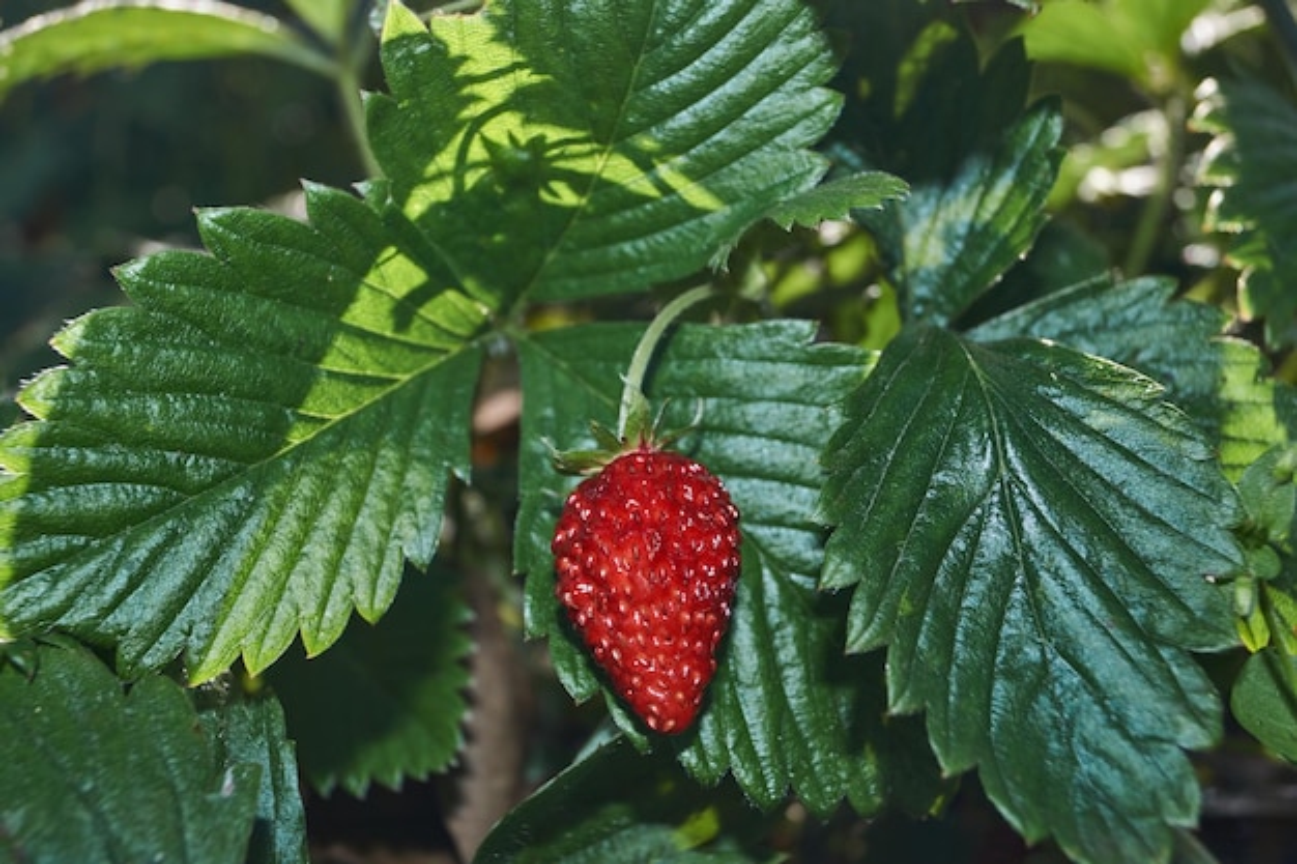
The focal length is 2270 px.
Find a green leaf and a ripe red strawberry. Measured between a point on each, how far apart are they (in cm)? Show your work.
Green leaf: pixel (775, 599), depth: about 16.5 cm
Ripe red strawberry: pixel (651, 579), depth: about 15.2 cm
Gap across the image: about 0.9 cm
Depth gap = 16.5 - 15.2 = 1.3 cm
Straight-line distance = sqrt(gap across the image^2 + depth gap^2) = sqrt(0.9^2 + 1.3^2) = 1.6 cm
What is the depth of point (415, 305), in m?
0.172
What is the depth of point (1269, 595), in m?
0.157
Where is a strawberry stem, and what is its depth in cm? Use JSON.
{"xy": [641, 363], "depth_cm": 16.3}
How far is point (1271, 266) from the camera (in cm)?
18.2
